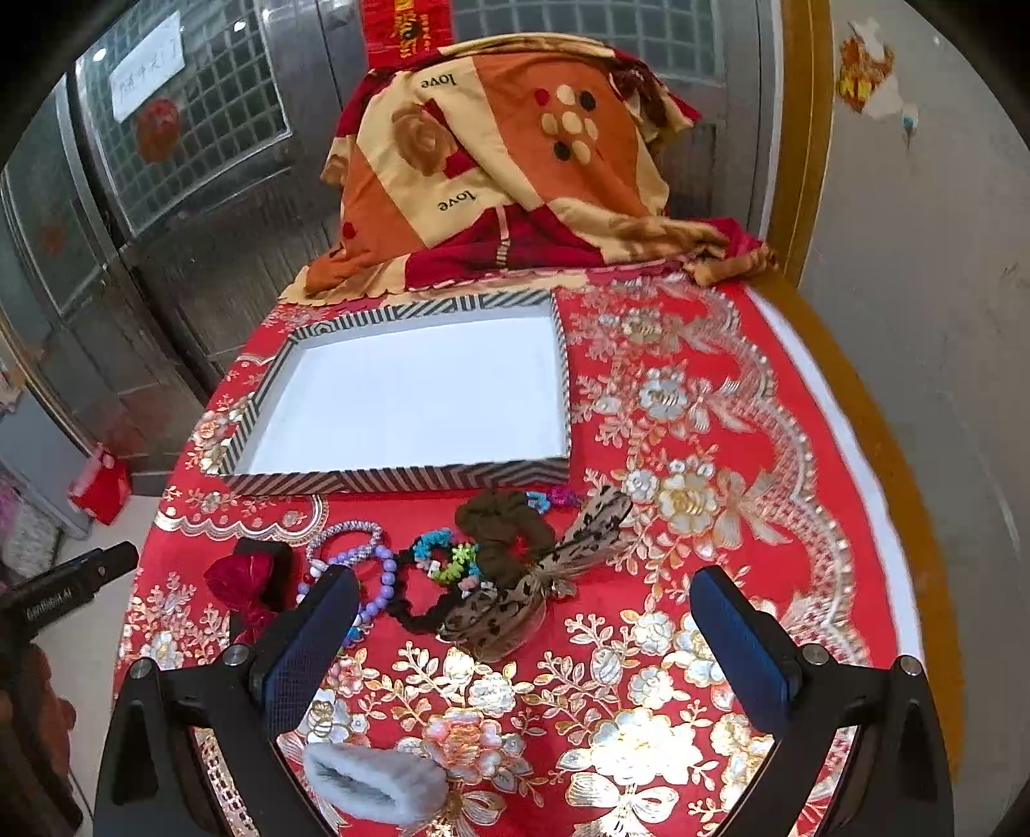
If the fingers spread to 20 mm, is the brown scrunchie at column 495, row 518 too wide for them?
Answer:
Yes.
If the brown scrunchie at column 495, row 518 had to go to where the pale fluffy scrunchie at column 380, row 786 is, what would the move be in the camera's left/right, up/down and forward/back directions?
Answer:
59 mm left, 136 mm down, 112 mm back.
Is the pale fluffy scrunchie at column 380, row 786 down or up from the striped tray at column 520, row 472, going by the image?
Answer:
Down.
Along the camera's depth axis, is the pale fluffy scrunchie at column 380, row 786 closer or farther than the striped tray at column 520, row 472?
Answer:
Closer.
